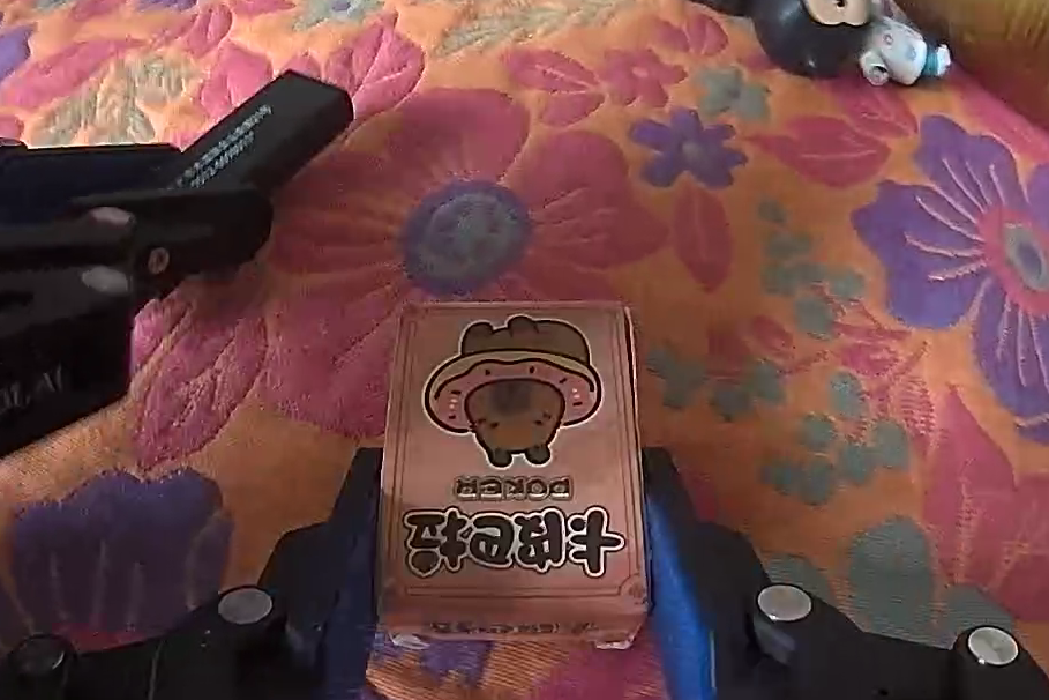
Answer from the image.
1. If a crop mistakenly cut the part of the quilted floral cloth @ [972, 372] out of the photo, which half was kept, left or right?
left
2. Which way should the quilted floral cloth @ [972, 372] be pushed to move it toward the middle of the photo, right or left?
left
